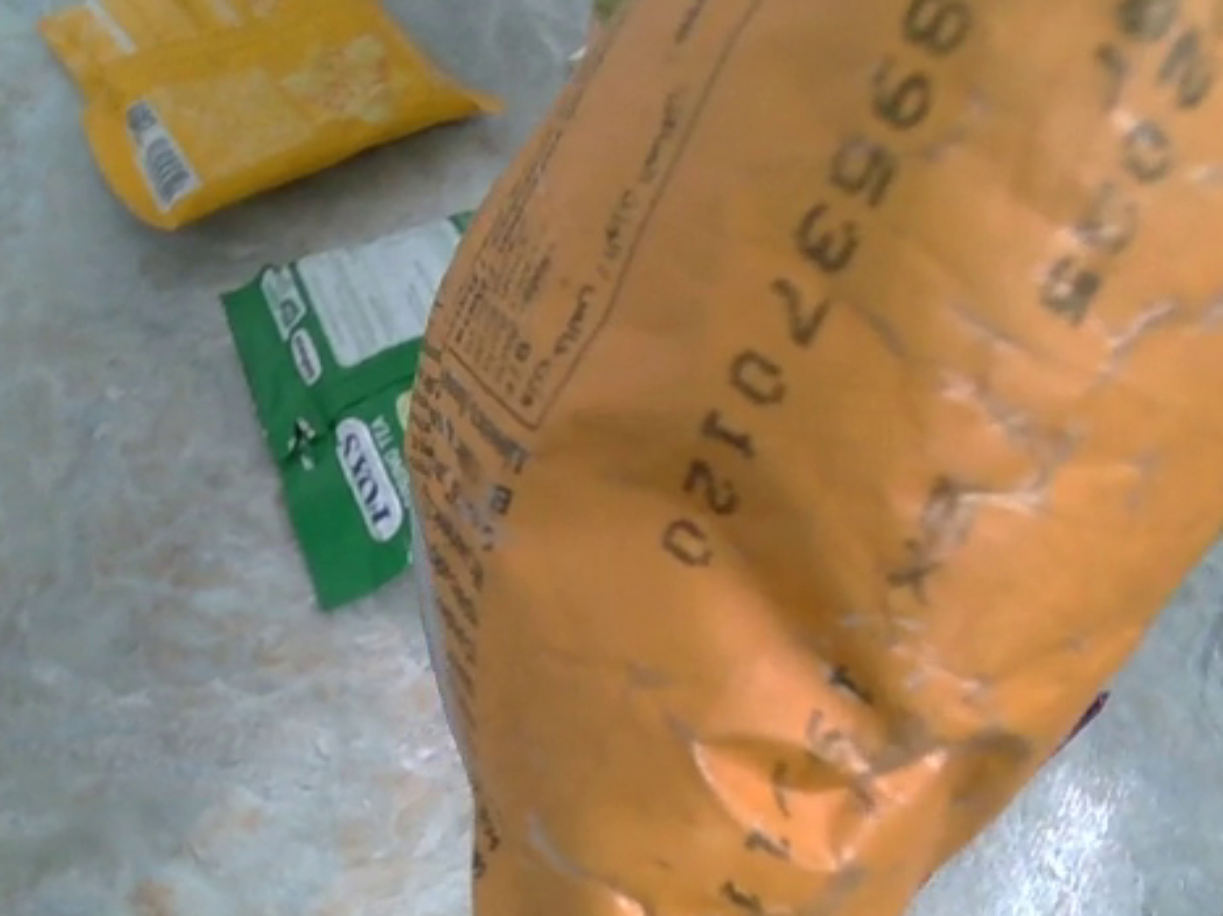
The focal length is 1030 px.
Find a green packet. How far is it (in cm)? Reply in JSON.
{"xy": [329, 324], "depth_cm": 35.2}
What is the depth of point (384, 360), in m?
0.345
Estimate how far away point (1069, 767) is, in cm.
34.2
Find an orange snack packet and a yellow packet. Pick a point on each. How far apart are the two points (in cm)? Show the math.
Orange snack packet: pixel (859, 368), depth ≈ 5.3 cm
Yellow packet: pixel (242, 72), depth ≈ 39.1 cm
Difference in the image plane ≈ 23.7 cm
Depth difference = 39.1 - 5.3 = 33.8 cm
Distance = √(difference in the image plane² + depth difference²) = √(23.7² + 33.8²) = 41.3 cm
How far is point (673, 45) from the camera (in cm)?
6.1
